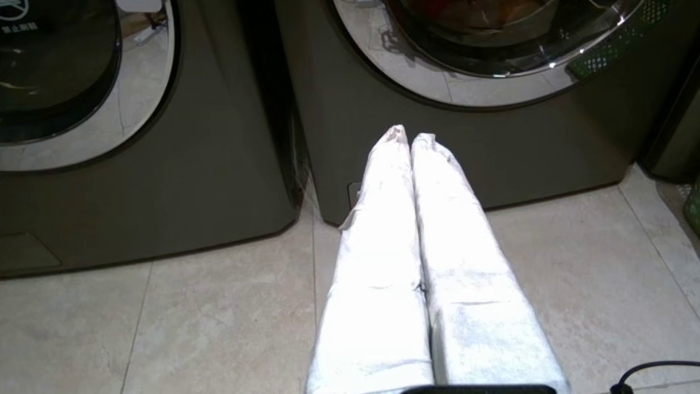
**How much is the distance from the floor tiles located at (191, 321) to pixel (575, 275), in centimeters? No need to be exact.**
74 centimeters.

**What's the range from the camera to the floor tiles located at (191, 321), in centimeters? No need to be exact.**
94 centimeters.

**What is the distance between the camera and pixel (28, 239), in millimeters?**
935 millimeters.

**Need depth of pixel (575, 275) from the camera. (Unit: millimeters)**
903 millimeters.

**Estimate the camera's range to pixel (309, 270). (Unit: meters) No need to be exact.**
0.98 meters.

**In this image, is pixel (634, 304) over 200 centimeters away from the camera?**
No.

